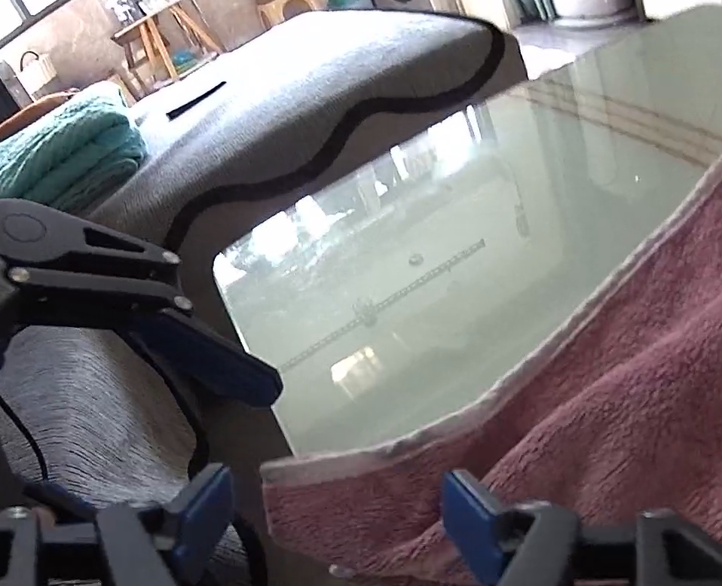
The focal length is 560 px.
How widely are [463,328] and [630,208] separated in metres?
0.14

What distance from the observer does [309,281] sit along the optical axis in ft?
1.28

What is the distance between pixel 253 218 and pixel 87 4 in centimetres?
268.2

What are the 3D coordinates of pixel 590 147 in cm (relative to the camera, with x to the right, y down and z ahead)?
(17.3, -11.3, 39.0)

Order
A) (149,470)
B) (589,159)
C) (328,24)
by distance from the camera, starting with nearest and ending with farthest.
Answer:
(589,159) < (149,470) < (328,24)

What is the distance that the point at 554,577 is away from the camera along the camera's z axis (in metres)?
0.07

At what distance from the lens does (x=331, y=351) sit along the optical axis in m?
0.33

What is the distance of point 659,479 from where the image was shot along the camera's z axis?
166 mm

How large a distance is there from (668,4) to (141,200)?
1.90 meters

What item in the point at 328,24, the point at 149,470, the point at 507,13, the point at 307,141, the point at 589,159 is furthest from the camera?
the point at 507,13

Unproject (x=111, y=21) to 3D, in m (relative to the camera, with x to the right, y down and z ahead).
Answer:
(-1.370, -1.567, 2.671)

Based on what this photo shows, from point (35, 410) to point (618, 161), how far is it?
2.040 ft

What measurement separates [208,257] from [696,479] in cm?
76.1

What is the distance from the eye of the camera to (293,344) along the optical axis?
34.6 cm

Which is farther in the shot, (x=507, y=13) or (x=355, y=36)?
(x=507, y=13)

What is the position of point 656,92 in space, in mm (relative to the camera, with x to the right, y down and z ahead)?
(256, -180, 419)

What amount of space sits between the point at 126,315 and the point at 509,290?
0.20m

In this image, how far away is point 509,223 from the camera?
354mm

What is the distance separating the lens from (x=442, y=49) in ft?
2.90

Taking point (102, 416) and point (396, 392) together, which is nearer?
point (396, 392)

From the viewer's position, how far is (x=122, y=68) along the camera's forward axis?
281.2 centimetres

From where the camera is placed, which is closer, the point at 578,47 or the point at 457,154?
the point at 457,154

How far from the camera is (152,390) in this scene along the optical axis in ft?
2.52
